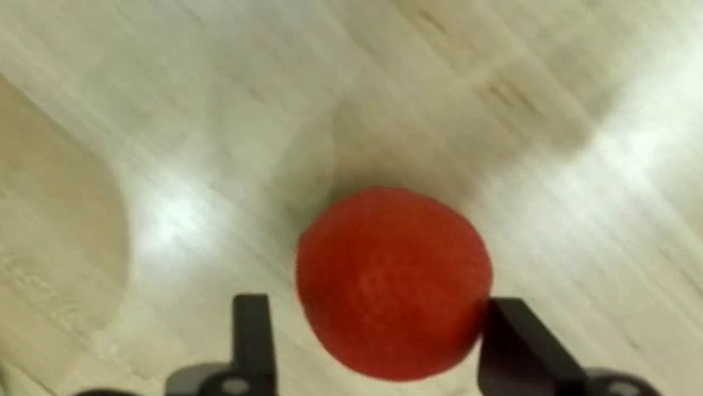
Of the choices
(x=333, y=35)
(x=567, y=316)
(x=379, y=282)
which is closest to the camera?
(x=379, y=282)

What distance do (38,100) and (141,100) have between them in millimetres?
28

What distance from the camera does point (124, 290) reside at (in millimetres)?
217

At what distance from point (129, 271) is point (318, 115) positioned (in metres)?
0.07

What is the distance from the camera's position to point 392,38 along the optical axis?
0.601 ft

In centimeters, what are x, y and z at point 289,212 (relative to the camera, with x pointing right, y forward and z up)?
(-1.6, 20.3, -0.4)

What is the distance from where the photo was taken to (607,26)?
17.9 centimetres

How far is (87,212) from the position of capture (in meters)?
0.21

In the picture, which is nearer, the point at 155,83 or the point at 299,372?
the point at 155,83

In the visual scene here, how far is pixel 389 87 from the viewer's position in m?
0.19

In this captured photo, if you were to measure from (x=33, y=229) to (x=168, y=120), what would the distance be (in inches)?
2.14

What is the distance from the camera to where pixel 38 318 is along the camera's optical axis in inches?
8.80

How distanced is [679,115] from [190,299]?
0.13 m

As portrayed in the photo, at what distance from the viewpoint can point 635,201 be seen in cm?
19.5

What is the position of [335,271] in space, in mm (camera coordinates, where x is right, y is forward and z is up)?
(-4, 163, -15)

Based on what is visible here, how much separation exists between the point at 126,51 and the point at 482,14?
0.273 feet

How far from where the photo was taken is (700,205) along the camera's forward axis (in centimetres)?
19.4

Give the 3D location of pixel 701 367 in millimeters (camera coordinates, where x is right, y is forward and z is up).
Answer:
(89, 213, -44)

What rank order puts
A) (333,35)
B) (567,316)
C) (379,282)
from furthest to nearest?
(567,316) → (333,35) → (379,282)

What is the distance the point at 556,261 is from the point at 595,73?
4.7 centimetres

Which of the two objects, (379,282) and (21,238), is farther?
(21,238)

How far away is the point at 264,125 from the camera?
0.635ft

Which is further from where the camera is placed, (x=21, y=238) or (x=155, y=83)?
(x=21, y=238)
